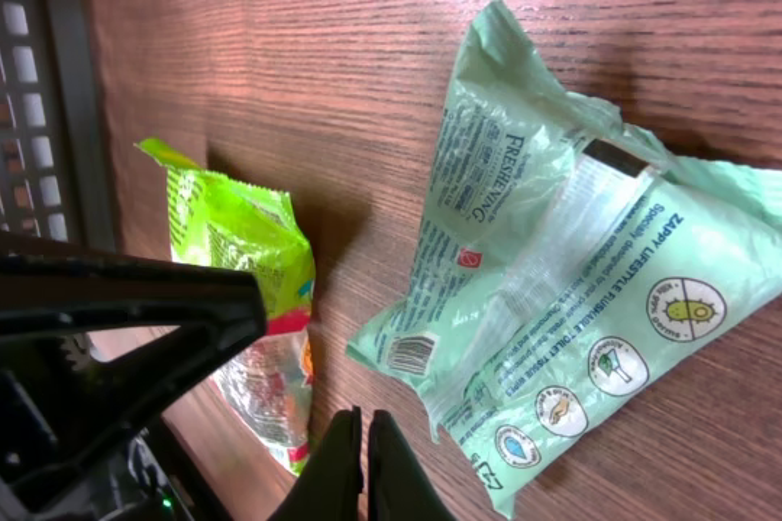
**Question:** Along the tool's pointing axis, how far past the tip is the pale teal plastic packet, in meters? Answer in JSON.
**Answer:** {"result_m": 0.012}

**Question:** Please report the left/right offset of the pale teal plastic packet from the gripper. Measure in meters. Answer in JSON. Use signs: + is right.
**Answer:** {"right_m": 0.047}

